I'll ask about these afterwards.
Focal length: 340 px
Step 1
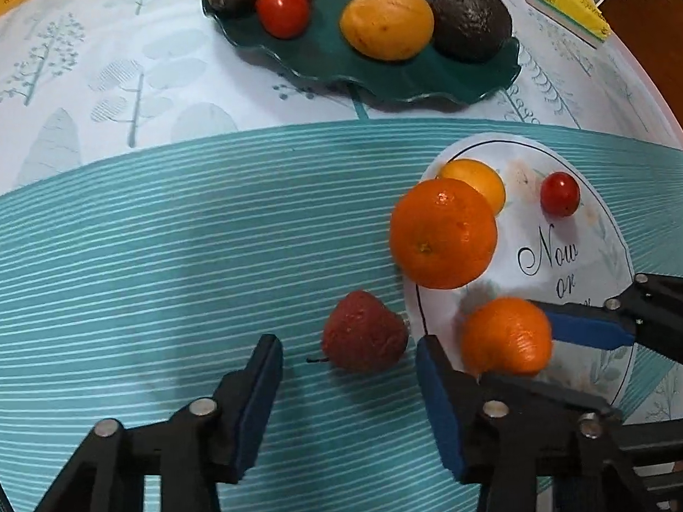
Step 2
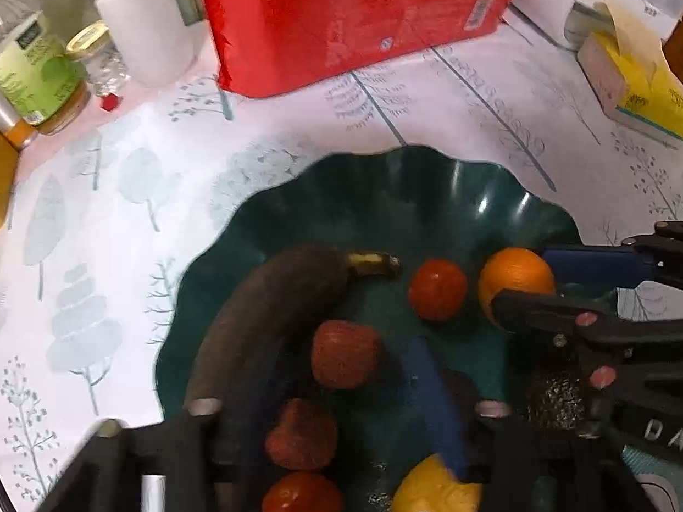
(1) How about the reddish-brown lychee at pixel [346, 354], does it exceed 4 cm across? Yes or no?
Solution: No.
